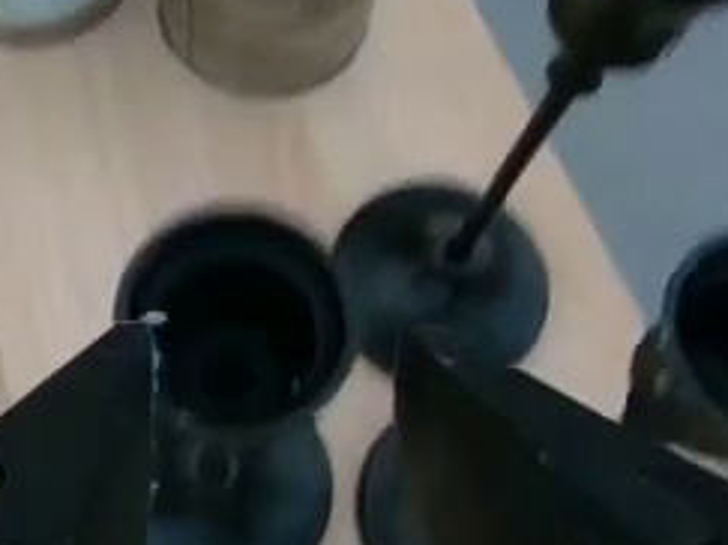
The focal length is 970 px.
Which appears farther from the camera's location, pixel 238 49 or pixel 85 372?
pixel 238 49

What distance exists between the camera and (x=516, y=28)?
5.077 ft

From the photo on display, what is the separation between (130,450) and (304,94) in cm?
26.8

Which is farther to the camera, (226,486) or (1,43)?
(1,43)

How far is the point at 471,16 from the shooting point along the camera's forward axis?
36.3 cm

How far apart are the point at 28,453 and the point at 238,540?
0.215 metres

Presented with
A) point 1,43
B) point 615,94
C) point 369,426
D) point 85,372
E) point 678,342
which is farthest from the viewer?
point 615,94

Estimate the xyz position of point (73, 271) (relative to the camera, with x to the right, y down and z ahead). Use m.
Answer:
(-0.094, 0.000, 0.303)

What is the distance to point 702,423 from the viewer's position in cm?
14.8

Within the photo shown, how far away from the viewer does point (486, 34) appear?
0.362 meters

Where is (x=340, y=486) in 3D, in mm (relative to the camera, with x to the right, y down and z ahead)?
(-9, 63, 295)

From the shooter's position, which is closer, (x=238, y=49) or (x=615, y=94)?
(x=238, y=49)

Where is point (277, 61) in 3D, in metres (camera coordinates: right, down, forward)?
(-0.029, -0.070, 0.320)

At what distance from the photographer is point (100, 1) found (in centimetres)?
32.8

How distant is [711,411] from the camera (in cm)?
14.4

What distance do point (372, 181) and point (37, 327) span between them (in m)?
0.121

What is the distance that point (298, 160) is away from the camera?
33.1 centimetres

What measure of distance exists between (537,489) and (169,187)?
0.848ft

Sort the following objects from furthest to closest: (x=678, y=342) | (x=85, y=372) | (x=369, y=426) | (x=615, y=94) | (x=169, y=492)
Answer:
(x=615, y=94)
(x=369, y=426)
(x=169, y=492)
(x=678, y=342)
(x=85, y=372)

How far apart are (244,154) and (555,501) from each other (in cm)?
26.5

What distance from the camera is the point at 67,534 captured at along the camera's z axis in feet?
0.204

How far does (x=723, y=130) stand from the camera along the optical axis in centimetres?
154.7

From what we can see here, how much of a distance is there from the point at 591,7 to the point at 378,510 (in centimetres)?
16.2
